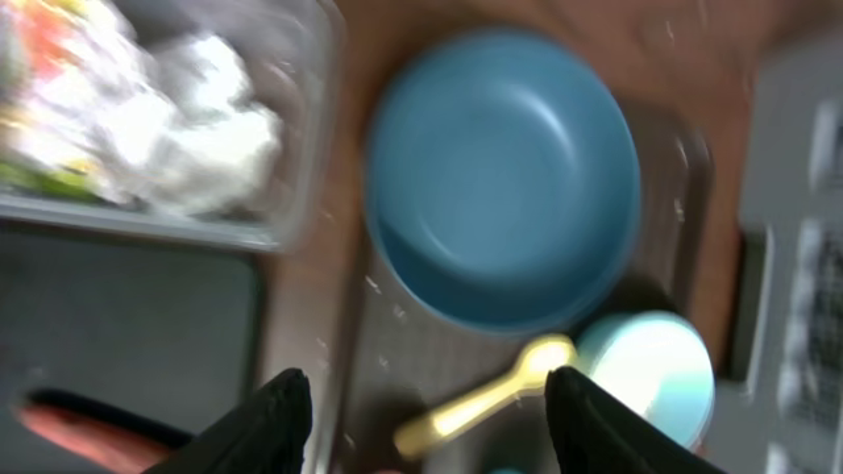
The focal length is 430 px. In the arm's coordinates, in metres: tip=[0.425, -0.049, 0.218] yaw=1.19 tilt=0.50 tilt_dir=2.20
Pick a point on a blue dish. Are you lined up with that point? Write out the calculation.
Blue dish: pixel (505, 188)
Where the gripper would land: (337, 271)
Offset right in the image ≈ 0.129 m
Offset up in the image ≈ 0.062 m
Image right, in the arm's axes = (cos(yaw), sin(yaw)) = (cos(1.19), sin(1.19)) = (0.372, 0.928)
Image up, in the arm's axes = (-sin(yaw), cos(yaw)) = (-0.928, 0.372)
Move = offset right * image right + offset up * image up = 0.129 * (0.372, 0.928) + 0.062 * (-0.928, 0.372) = (-0.010, 0.143) m
New position = tip + move = (0.425, -0.049) + (-0.010, 0.143) = (0.415, 0.094) m
Length of the move = sqrt((-0.010)^2 + 0.143^2) = 0.143 m
Lined up (within 0.02 m)? 0.143 >= 0.02, so no
